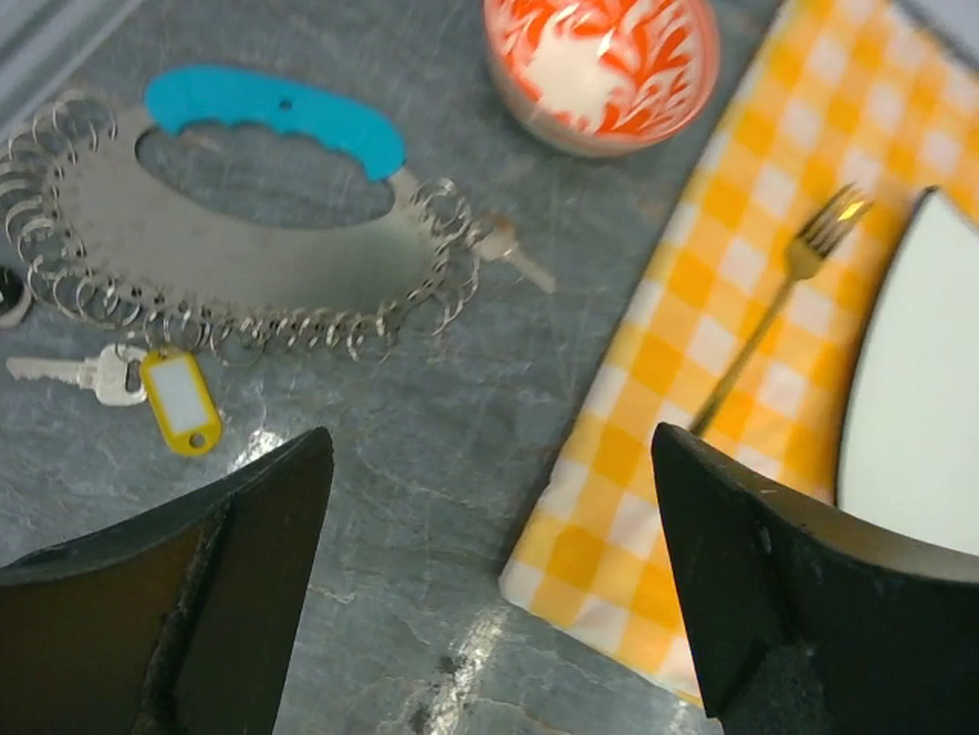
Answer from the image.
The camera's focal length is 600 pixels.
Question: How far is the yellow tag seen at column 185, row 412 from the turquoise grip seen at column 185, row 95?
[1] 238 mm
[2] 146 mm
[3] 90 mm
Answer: 2

